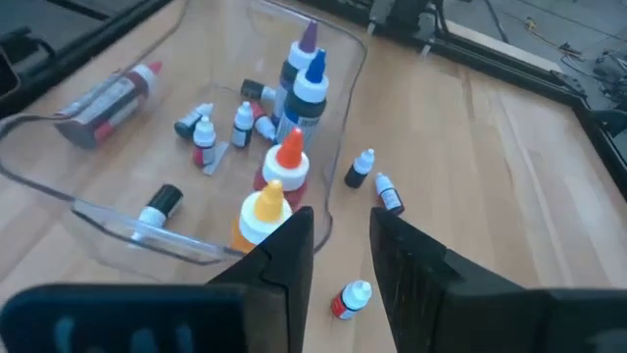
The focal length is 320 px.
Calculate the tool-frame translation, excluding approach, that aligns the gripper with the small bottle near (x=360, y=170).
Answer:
To center the small bottle near (x=360, y=170) on the tool axis, the gripper moves 3.4 cm to the right and 4.7 cm down.
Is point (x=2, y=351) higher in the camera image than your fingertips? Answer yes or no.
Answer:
No.
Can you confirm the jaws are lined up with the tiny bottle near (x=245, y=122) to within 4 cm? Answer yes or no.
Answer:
No
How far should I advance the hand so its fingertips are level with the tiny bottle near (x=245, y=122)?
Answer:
The tiny bottle near (x=245, y=122) is 19.8 cm ahead.
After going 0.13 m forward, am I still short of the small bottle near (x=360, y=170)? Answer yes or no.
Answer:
Yes
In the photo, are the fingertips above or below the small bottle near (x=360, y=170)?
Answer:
The fingertips appear below the small bottle near (x=360, y=170) in the photo.
